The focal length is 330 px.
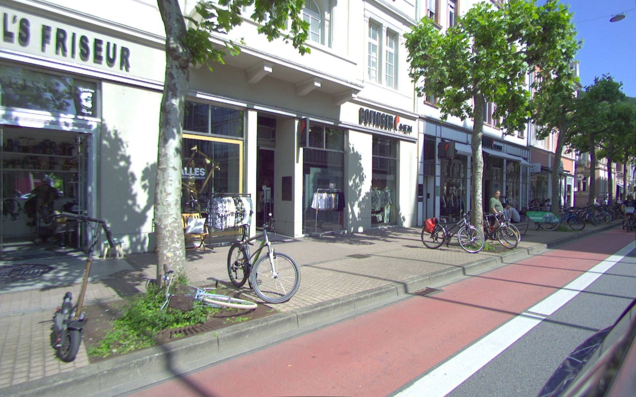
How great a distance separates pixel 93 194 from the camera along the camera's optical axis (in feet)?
24.4

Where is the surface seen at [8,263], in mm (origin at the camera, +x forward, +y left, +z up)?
(6354, 5909, -1282)

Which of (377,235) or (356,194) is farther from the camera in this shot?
(356,194)

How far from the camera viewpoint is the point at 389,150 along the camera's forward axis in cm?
1590

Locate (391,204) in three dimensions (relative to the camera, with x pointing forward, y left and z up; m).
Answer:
(15.08, -3.57, -0.45)

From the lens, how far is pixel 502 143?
2221 centimetres

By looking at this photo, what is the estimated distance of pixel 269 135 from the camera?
11851mm

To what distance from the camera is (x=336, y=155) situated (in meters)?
13.0

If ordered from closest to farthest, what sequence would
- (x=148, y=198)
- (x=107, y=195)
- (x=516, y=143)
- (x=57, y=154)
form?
1. (x=107, y=195)
2. (x=148, y=198)
3. (x=57, y=154)
4. (x=516, y=143)

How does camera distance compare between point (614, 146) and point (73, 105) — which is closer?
point (73, 105)

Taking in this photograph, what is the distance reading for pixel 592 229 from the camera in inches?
604

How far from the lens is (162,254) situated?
25.3 feet

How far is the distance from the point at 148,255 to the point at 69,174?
5564mm

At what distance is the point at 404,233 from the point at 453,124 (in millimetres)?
8473

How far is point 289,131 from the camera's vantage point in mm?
11086

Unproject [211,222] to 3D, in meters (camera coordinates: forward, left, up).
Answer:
(8.71, 2.70, -0.72)

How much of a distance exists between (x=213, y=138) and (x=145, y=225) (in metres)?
2.83

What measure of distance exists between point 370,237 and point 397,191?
13.7 ft

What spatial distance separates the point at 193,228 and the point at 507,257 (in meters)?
7.87

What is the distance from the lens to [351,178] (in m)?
12.6

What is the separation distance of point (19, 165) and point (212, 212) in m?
6.22

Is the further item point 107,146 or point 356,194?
point 356,194

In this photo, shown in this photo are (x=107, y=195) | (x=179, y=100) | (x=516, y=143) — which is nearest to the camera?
(x=179, y=100)
